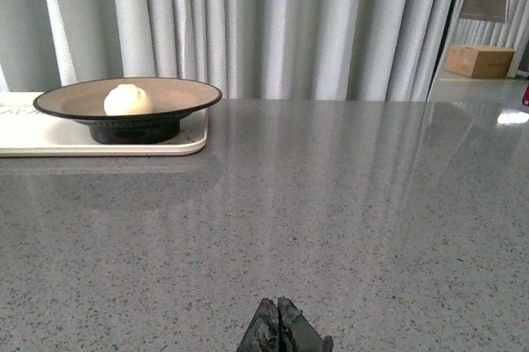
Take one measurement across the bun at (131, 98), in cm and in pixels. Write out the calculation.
Actual size: about 5.3 cm
Edges: (104, 100), (150, 98)
Size in pixels = sqrt((150 - 104)^2 + (100 - 98)^2) = 46 px
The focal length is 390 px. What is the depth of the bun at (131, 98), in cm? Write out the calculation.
Distance = focal length * actual size / size in pixels = 390 * 5.3 / 46 = 44.9 cm
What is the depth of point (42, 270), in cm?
25.4
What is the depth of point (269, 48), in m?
0.67
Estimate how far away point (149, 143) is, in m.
0.46
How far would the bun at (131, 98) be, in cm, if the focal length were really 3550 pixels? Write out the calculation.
Distance = focal length * actual size / size in pixels = 3550 * 5.3 / 46 = 409.0 cm
